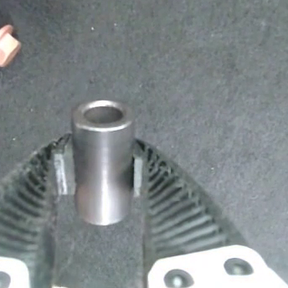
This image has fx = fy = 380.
> How much length does the sleeve at (x=103, y=144) have? Report lengths in meters. Return JSON.
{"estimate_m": 0.041}
> How wide is the sleeve at (x=103, y=144), for grasping purposes? Report lengths in meters. Return JSON.
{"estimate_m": 0.018}
> What's the z-distance of the sleeve at (x=103, y=144) from the camera? Report lengths in meters. Return JSON.
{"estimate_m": 0.112}
